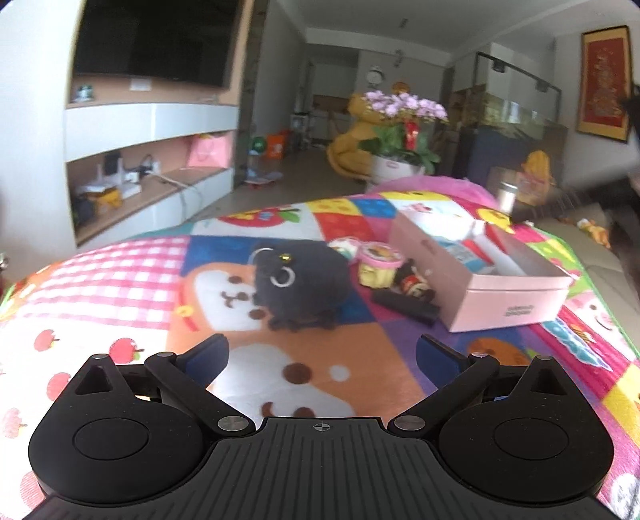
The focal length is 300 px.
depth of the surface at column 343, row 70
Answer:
188.6 inches.
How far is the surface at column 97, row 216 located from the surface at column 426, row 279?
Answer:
51.6 inches.
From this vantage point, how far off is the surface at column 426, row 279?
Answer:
12.8 inches.
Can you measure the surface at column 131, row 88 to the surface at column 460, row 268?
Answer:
63.5 inches.
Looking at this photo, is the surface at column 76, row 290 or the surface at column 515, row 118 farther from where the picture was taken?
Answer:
The surface at column 515, row 118.
